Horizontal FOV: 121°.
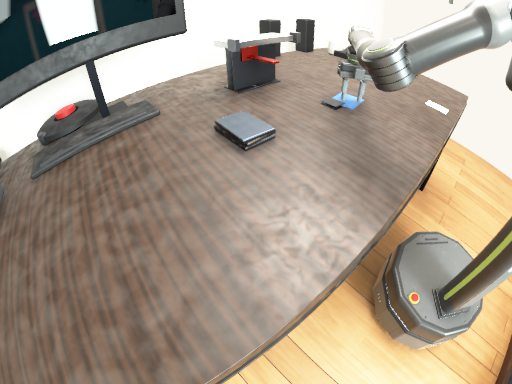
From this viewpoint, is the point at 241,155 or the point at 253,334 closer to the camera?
the point at 253,334

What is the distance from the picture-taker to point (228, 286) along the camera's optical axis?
11.94 inches

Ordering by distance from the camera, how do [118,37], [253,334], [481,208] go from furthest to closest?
[481,208], [118,37], [253,334]

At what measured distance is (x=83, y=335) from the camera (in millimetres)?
235

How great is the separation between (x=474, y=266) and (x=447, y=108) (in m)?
0.66

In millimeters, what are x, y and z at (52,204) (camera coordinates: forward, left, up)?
(421, 472, -29)

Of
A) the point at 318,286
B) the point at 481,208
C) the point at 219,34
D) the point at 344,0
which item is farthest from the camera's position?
the point at 344,0

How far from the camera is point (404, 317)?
2.321 feet

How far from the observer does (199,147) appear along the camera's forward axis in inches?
21.42

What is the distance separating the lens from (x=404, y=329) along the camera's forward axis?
710 mm

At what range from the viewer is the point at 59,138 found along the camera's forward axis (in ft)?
2.14

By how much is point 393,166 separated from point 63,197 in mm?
758

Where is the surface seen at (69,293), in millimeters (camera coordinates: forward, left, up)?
(278, 295, -160)

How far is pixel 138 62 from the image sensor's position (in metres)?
0.91

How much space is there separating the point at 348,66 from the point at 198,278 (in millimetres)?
688

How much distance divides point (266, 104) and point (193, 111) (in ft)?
0.74

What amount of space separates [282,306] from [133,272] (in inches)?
8.67

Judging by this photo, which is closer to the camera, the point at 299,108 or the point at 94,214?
the point at 94,214

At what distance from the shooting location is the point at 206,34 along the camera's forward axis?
1.04m

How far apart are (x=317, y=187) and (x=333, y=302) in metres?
0.79

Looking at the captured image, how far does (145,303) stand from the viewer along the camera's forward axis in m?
0.28

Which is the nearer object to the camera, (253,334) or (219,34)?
(253,334)

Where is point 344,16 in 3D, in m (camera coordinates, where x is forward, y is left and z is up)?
(1.539, -0.732, 1.452)
